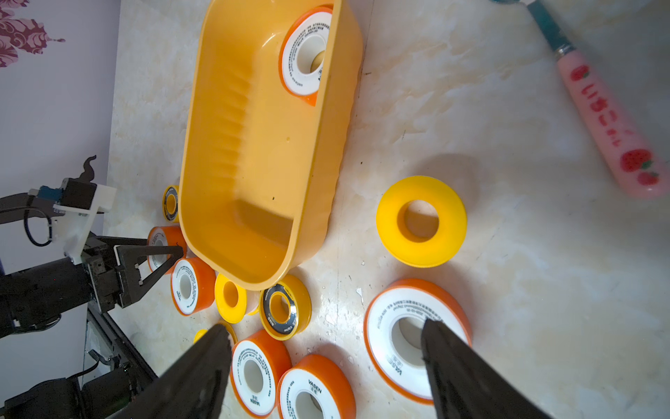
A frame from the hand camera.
The yellow spool at (422, 220) is at a depth of 18.2 centimetres.
The depth at point (558, 347) is 14.2 centimetres.
Between point (542, 173) and point (273, 385), the more distant from the lens is point (273, 385).
